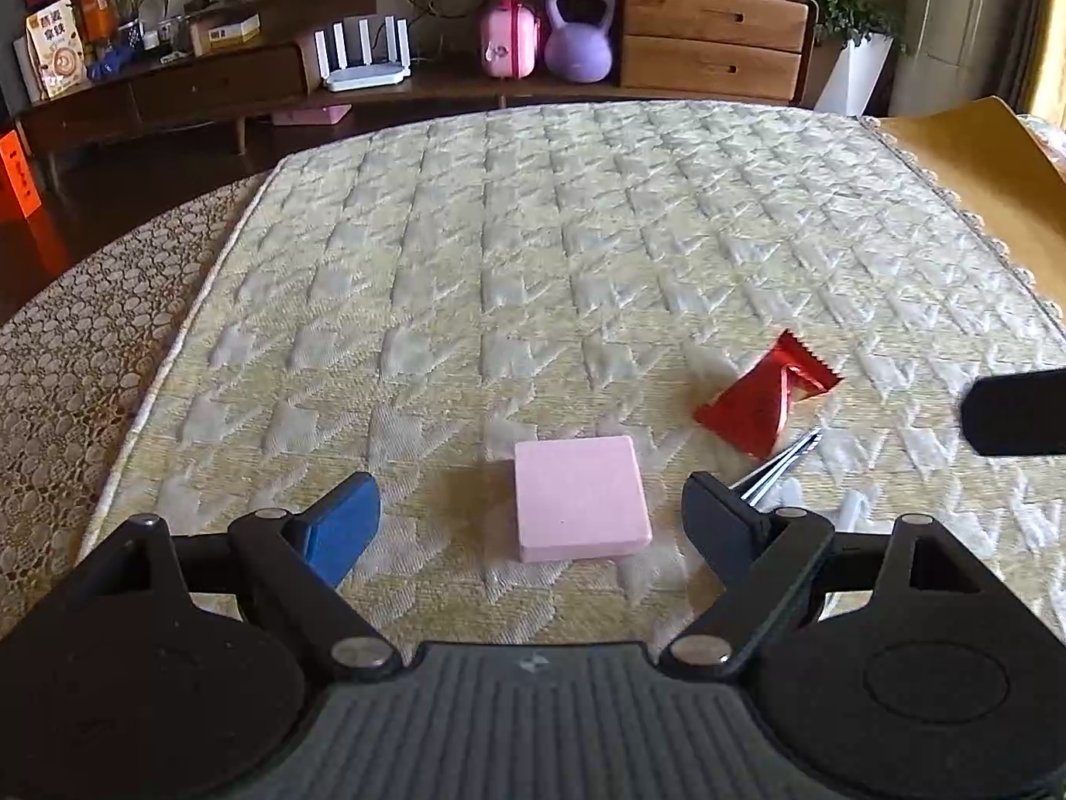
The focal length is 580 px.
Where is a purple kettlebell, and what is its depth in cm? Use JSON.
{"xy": [578, 51], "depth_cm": 136.0}
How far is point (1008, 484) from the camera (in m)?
0.187
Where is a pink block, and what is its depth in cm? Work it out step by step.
Position in the image: (578, 488)
Endpoints: (517, 502), (643, 495)
Span in pixels = sqrt((643 - 517)^2 + (502 - 495)^2) = 126 px
True span ≈ 4.2 cm
Distance from the camera = focal length * true span / span in pixels = 580 * 4.2 / 126 = 19.3 cm
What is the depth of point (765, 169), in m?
0.382
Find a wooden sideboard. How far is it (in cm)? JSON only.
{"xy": [703, 33], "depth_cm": 130.3}
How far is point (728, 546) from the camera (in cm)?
11.0
